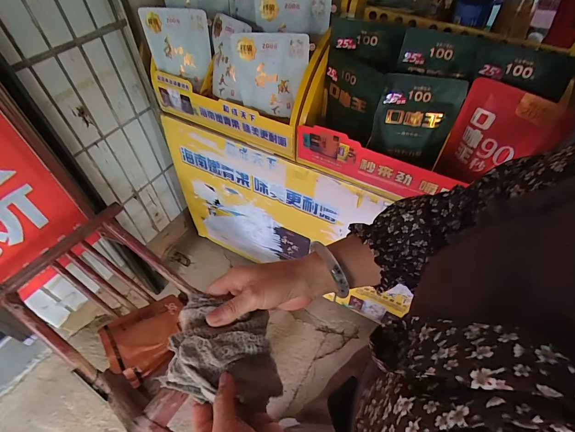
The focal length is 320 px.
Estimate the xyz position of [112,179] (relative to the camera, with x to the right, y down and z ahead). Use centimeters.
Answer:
(-53.7, -11.1, 97.3)

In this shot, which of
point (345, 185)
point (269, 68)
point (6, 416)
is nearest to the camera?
point (269, 68)

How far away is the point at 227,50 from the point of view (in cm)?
70.4

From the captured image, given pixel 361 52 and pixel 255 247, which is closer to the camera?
pixel 361 52

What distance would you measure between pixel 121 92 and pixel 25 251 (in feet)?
1.627

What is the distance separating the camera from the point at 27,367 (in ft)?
3.340

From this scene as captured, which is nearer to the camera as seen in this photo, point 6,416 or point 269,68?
point 269,68

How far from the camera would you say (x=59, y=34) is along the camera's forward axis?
697 mm

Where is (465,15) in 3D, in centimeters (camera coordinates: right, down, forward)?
(34.3, -38.6, 61.1)

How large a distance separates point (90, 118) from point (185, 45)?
1.057 ft

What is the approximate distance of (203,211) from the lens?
118.4 cm

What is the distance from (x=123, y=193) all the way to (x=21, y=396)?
0.698 meters

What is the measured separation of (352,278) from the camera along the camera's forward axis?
0.339m

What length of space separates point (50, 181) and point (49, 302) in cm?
39.7

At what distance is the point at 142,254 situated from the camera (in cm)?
89.8

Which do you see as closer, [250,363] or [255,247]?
[250,363]

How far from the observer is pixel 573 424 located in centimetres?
10.9

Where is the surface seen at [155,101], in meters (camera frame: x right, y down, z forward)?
(-0.381, -0.329, 0.912)

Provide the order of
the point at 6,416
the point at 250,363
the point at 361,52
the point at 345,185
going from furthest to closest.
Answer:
the point at 6,416, the point at 345,185, the point at 361,52, the point at 250,363

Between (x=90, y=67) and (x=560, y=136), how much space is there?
98.7 cm

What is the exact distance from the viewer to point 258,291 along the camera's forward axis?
31.6 centimetres

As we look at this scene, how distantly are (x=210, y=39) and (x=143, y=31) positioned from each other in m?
0.158

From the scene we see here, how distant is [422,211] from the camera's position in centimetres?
32.0
